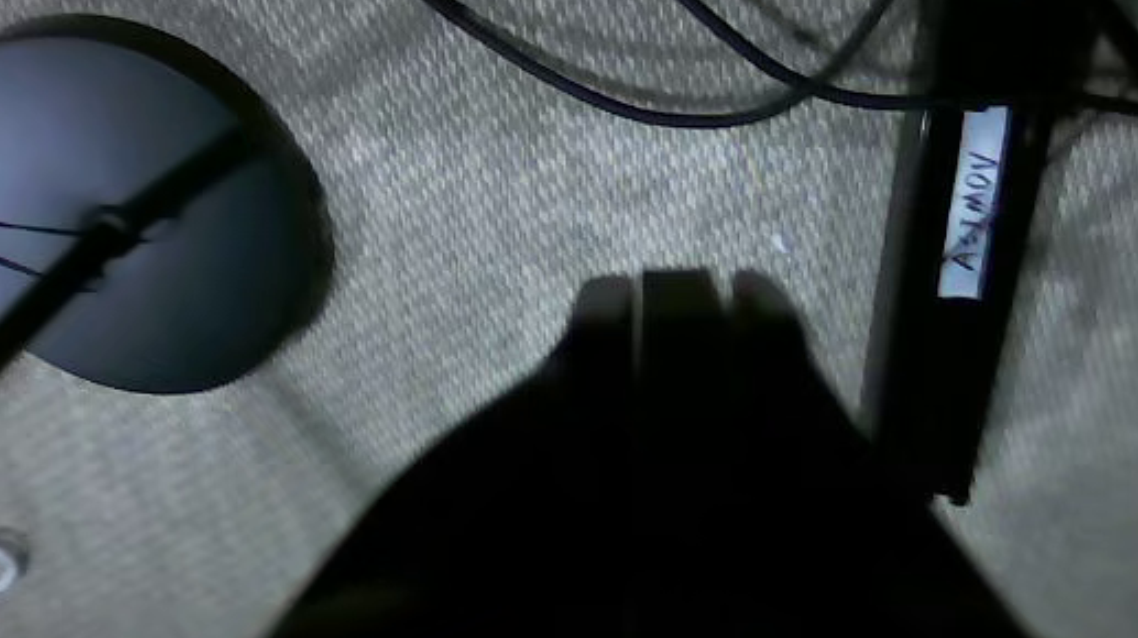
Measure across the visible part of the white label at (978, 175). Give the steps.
Physical size ≈ 11.3 cm
Edge pixels: (958, 301), (989, 107)
Size in the image = √((989 − 958)² + (301 − 107)²) = 196 px
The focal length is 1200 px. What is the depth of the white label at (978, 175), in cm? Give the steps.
Depth = focal length × physical size ÷ size in the image = 1200 × 11.3 ÷ 196 = 69.2 cm
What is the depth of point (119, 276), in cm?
75.3
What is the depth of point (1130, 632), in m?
0.865
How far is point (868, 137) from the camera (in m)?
0.667
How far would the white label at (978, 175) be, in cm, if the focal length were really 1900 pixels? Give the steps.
Depth = focal length × physical size ÷ size in the image = 1900 × 11.3 ÷ 196 = 109.5 cm
